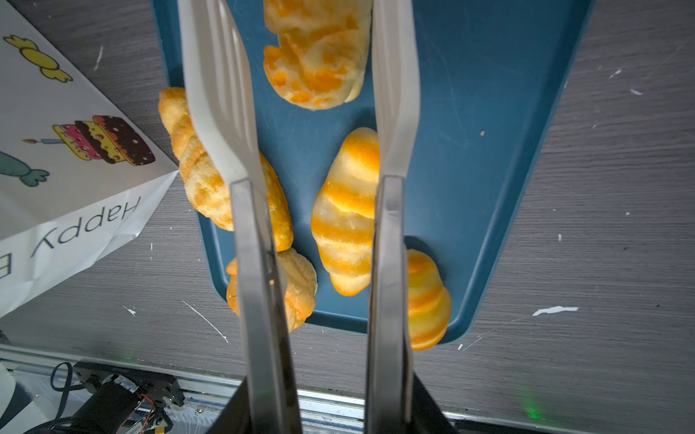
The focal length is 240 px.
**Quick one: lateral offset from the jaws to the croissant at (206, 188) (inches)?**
left by 3.4 inches

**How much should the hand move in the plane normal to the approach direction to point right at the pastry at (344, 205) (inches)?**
right by 0.4 inches / up by 0.7 inches

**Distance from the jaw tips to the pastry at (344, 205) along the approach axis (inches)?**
approximately 3.9 inches

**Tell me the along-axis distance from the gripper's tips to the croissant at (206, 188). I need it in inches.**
approximately 4.1 inches

